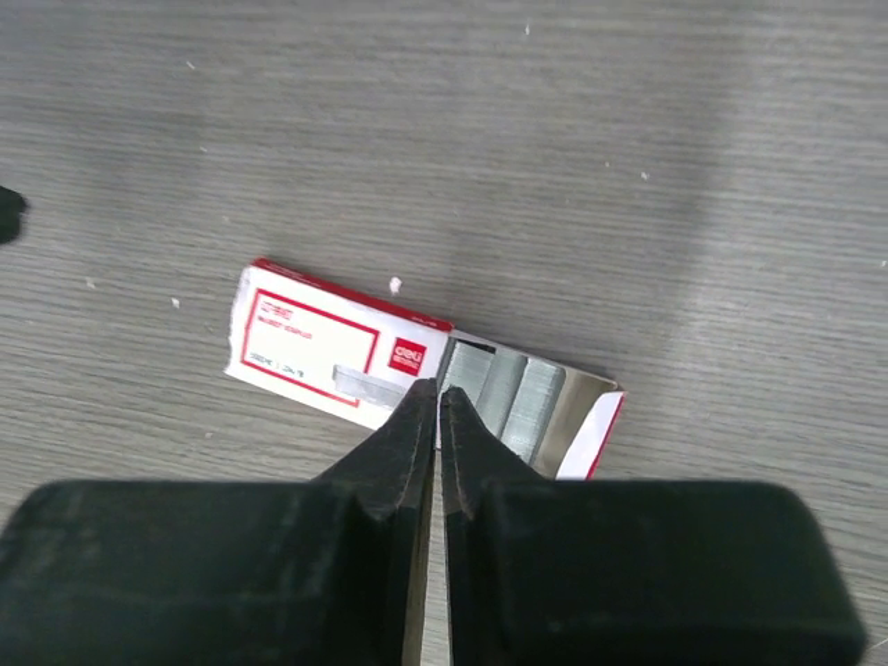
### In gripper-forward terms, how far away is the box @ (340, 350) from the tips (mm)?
Around 22 millimeters forward.

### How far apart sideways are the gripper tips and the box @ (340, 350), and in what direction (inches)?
That's 1.2 inches left.

